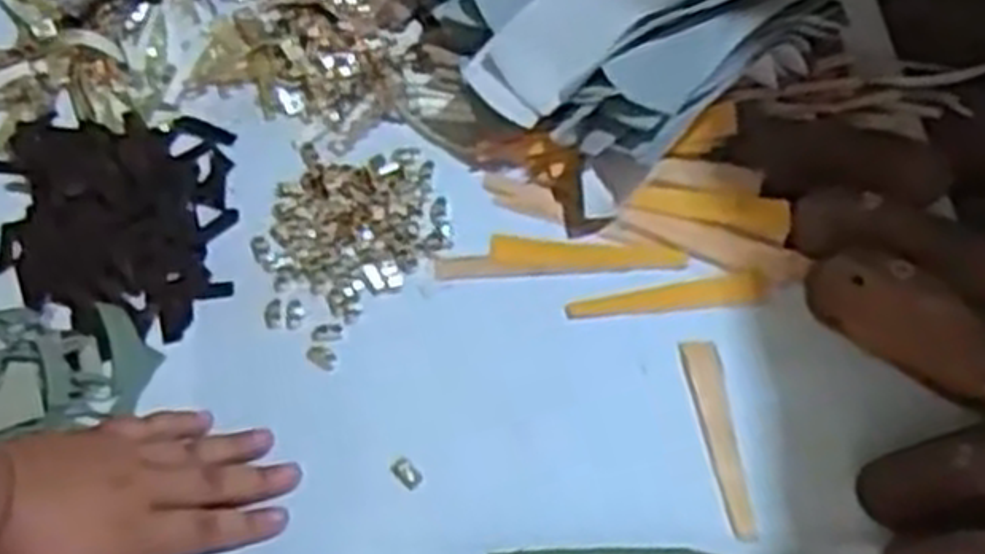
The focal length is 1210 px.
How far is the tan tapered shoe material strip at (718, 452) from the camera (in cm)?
66.9
